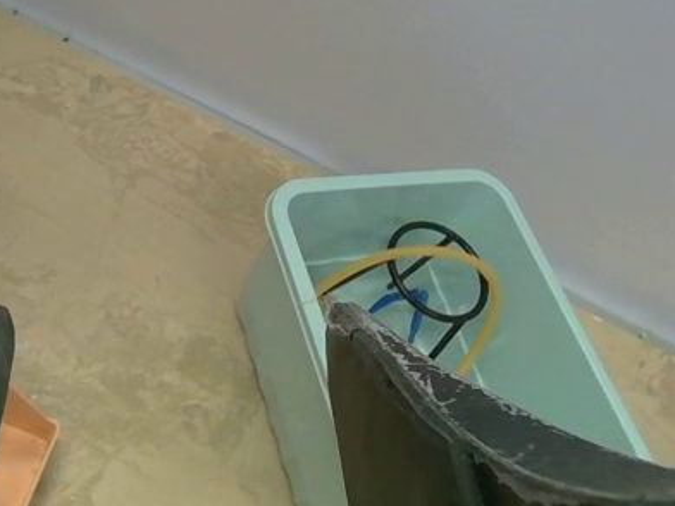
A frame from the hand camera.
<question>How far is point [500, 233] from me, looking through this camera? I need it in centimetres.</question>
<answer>60.4 centimetres.</answer>
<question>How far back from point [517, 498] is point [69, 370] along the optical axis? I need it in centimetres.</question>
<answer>45.8 centimetres.</answer>
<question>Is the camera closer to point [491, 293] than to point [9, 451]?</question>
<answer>Nope.</answer>
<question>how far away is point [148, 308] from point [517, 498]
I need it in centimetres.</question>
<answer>53.6 centimetres.</answer>
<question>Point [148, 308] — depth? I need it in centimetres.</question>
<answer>57.7 centimetres.</answer>
